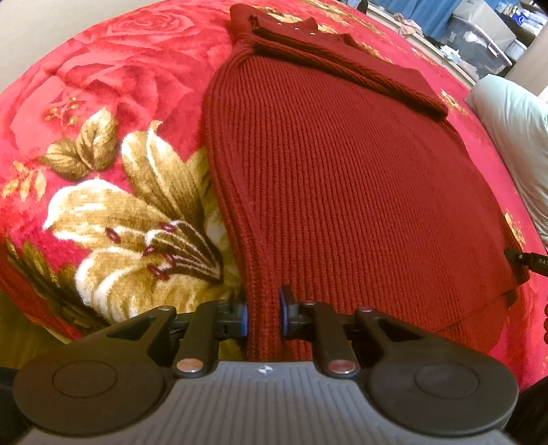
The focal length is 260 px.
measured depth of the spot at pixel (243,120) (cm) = 21.5
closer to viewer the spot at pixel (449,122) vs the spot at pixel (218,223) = spot at pixel (218,223)
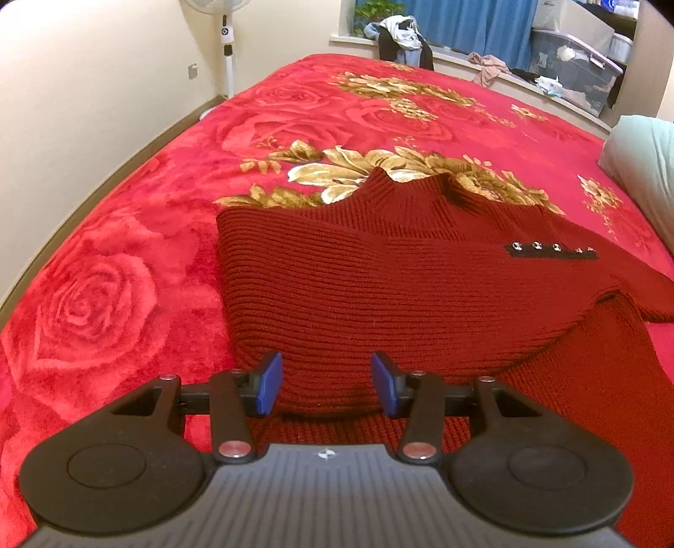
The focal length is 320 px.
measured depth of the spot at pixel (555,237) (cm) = 32.1
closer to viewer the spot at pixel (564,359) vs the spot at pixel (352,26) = spot at pixel (564,359)
